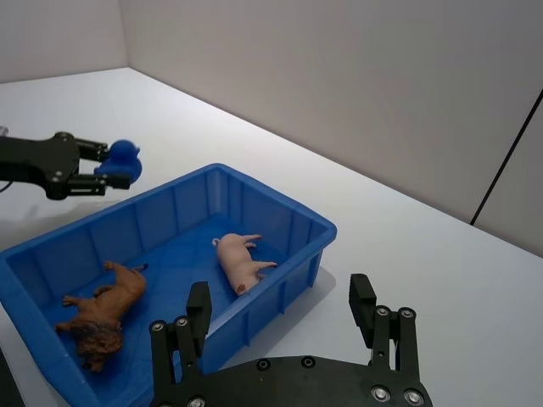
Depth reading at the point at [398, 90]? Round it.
19 inches.
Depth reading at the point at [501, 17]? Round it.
14 inches.
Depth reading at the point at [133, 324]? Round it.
12 inches.
